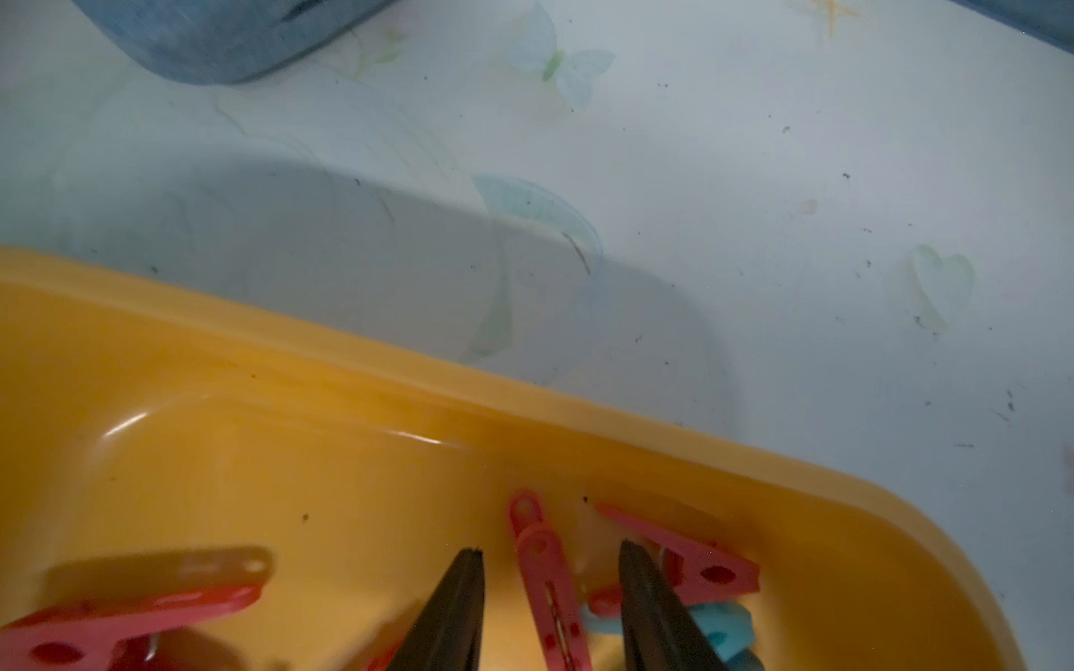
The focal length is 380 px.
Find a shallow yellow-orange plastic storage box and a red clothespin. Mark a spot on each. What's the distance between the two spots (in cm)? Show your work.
Shallow yellow-orange plastic storage box: pixel (225, 441), depth ≈ 11.8 cm
Red clothespin: pixel (538, 548), depth ≈ 11.7 cm
Gap in the image plane ≈ 10.3 cm
Depth gap = 11.8 − 11.7 = 0.1 cm
Distance = √(gap in the image plane² + depth gap²) = √(10.3² + 0.1²) = 10.3 cm
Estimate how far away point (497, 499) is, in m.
0.128
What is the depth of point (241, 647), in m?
0.111
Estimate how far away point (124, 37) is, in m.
0.115
